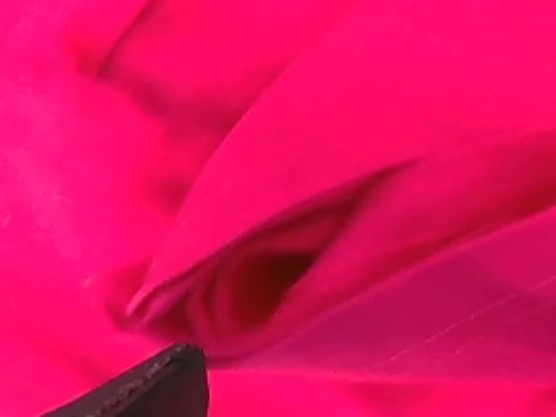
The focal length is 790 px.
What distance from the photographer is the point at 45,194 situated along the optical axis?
20.7 cm

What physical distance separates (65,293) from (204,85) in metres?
0.066

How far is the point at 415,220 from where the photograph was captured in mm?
145

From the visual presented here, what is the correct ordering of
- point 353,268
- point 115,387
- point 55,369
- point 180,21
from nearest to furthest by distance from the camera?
point 115,387 → point 353,268 → point 180,21 → point 55,369

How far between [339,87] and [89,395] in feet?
0.252

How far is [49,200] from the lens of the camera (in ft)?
0.680

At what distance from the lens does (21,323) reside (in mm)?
217

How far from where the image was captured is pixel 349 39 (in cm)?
16.5

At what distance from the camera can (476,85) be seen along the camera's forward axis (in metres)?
0.150

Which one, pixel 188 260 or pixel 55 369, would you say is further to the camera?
pixel 55 369

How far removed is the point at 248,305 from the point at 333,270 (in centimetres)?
2.2

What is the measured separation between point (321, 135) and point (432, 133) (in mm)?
23

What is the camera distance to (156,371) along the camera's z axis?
0.132 meters

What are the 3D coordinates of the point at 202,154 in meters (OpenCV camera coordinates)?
(-0.017, -0.012, 0.189)

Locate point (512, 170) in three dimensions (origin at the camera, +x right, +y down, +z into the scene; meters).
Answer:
(0.043, -0.007, 0.140)

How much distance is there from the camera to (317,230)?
157 mm

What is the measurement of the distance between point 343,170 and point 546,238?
4.1 centimetres

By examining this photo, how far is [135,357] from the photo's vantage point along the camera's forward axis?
20.9 centimetres

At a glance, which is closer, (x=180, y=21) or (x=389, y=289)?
(x=389, y=289)

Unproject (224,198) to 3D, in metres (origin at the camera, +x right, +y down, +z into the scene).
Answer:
(-0.010, -0.002, 0.163)

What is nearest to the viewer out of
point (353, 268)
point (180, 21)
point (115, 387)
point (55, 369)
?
point (115, 387)

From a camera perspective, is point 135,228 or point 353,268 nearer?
point 353,268
